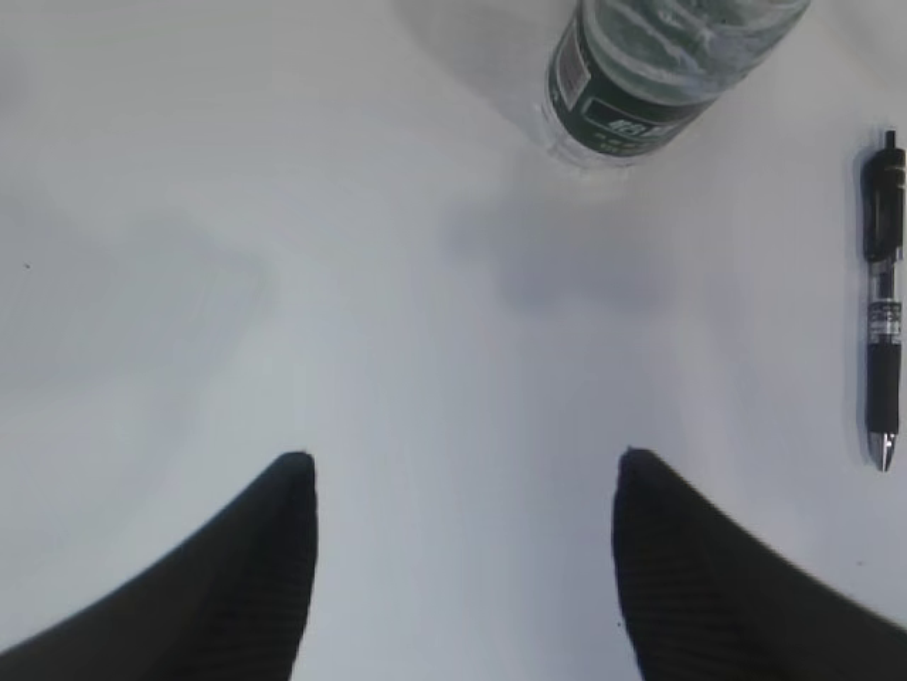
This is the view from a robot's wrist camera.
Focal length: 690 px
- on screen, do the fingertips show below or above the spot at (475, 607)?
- In the picture, the fingertips are above the spot at (475, 607).
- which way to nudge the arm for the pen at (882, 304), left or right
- I'd say right.
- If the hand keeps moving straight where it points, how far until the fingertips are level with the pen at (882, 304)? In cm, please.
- Approximately 17.3 centimeters.
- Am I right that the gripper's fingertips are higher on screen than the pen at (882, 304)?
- No.
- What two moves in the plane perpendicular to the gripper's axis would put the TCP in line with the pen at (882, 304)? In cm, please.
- Move the gripper 17.4 centimeters right and 2.6 centimeters down.
